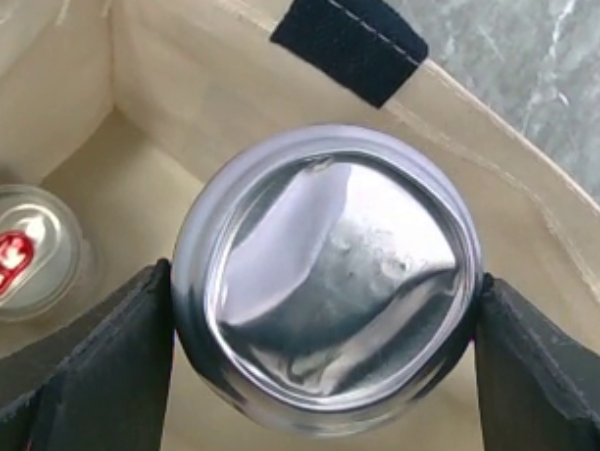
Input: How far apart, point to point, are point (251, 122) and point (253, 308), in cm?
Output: They're about 18.8 cm apart.
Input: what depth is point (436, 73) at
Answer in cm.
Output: Depth: 20.2 cm.
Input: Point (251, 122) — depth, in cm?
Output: Close to 30.8 cm.
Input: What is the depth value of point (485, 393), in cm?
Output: 12.6 cm or so.
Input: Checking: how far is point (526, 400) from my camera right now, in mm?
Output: I'd estimate 96 mm.
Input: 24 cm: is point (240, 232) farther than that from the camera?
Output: No.
